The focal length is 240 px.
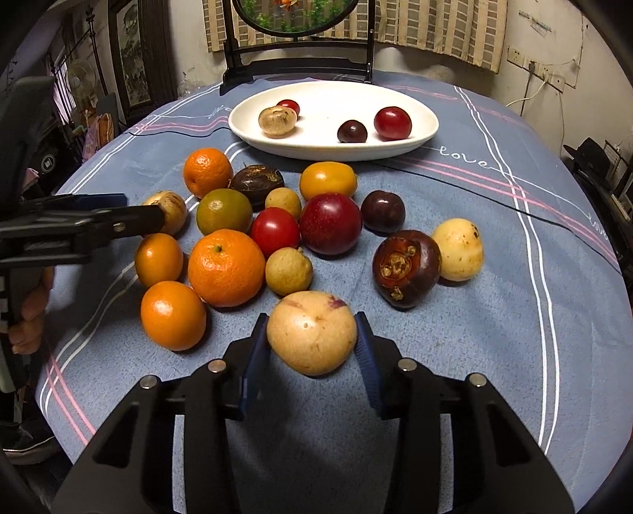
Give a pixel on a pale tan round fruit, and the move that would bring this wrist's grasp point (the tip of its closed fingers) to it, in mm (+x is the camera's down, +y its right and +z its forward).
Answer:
(313, 332), offset (-7, -1, -35)

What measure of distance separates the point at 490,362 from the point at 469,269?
5.7cm

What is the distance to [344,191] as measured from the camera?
6.45 inches

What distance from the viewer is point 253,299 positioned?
0.137 meters

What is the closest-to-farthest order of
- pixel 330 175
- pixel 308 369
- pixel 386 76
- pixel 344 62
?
pixel 308 369
pixel 330 175
pixel 344 62
pixel 386 76

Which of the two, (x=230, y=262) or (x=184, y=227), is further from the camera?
(x=184, y=227)

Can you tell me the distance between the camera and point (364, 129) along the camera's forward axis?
0.694 feet

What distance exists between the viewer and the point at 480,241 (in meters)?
0.120

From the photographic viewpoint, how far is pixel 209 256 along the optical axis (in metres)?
0.116

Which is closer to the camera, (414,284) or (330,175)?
(414,284)

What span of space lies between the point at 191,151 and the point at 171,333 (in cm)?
25.1

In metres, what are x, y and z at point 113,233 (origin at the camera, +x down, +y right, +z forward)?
(-0.014, -0.112, 0.101)

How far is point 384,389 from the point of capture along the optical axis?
6.7 centimetres

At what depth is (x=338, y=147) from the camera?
178 millimetres

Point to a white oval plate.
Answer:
(427,131)

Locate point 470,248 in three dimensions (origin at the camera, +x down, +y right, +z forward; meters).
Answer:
(-0.006, 0.089, 0.117)

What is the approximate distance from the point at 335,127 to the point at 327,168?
0.453 feet

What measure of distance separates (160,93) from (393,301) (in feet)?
5.776

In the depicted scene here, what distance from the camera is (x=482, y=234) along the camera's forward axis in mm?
158
